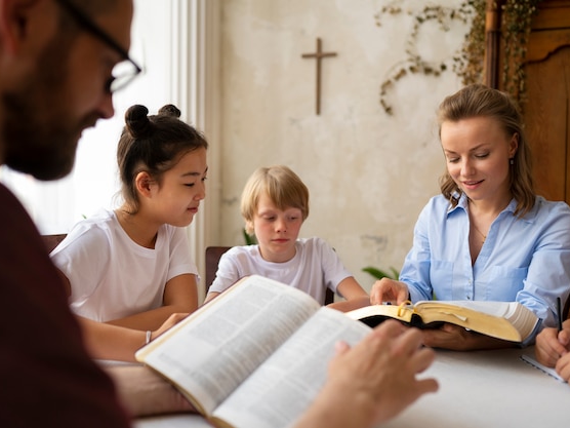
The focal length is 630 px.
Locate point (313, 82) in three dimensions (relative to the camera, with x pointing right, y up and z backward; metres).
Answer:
(0.20, 0.95, -4.55)

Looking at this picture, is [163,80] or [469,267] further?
[163,80]

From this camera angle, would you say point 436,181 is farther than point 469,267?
Yes

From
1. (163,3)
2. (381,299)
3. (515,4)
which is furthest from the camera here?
(163,3)

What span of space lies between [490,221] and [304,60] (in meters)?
2.74

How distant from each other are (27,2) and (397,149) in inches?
154

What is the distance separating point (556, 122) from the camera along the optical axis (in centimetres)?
363

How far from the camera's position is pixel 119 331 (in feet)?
4.75

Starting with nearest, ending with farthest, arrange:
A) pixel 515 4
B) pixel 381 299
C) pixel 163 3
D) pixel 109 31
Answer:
pixel 109 31
pixel 381 299
pixel 515 4
pixel 163 3

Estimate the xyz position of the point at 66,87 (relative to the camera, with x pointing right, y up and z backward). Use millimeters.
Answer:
(-227, 131, -648)

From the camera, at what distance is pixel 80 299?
1796 millimetres

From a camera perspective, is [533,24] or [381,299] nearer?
[381,299]

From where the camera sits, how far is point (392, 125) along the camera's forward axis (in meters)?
4.37

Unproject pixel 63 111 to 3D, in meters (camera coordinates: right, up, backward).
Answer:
(-0.23, 0.11, -0.65)

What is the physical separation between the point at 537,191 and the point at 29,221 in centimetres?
342

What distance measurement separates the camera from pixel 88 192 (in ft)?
12.9

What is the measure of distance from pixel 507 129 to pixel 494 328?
2.82ft

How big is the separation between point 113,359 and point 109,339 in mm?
48

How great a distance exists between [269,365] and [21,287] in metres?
0.59

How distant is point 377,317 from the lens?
5.07 ft

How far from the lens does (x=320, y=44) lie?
14.8 ft

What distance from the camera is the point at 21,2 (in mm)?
589

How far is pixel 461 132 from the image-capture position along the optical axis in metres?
2.02
